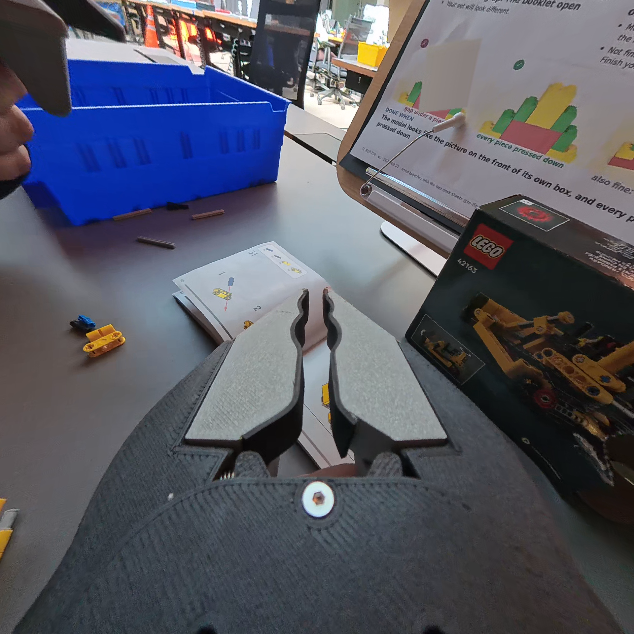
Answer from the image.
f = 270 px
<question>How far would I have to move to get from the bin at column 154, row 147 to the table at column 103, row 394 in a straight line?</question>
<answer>0.250 m</answer>
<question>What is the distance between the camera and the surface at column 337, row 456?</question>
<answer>0.163 m</answer>
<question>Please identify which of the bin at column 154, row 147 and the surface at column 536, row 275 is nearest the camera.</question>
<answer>the surface at column 536, row 275</answer>
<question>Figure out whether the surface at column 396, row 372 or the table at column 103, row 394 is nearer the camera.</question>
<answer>the surface at column 396, row 372</answer>
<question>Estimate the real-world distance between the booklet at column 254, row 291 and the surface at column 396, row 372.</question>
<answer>0.152 m</answer>
